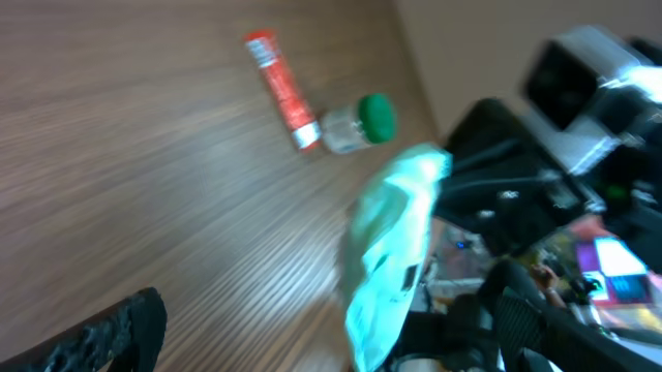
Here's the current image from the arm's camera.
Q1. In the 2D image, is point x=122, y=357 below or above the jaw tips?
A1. below

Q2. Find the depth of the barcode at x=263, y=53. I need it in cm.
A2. approx. 39.7 centimeters

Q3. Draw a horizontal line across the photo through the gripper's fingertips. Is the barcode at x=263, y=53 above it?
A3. yes

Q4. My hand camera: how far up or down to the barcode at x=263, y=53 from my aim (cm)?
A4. 4.0 centimeters up

